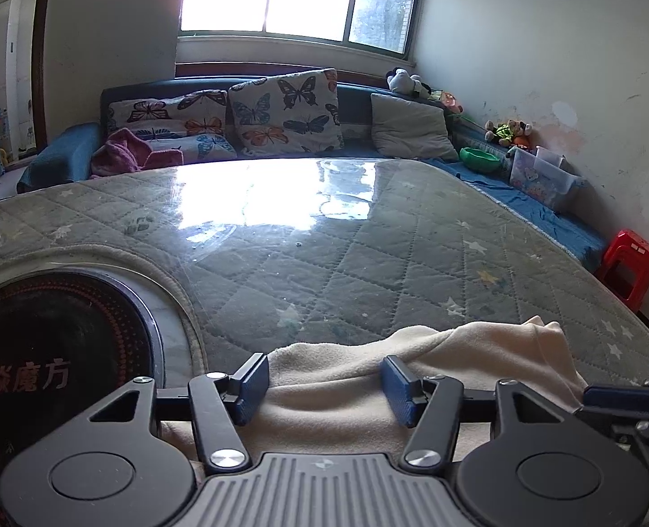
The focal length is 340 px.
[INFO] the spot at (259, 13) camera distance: 1.99 meters
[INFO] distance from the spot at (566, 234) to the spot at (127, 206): 1.69 meters
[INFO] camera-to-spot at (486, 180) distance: 1.71 meters
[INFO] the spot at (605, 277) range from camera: 1.26 meters
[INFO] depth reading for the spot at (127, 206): 0.32 meters
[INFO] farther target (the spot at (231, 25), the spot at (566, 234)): the spot at (231, 25)
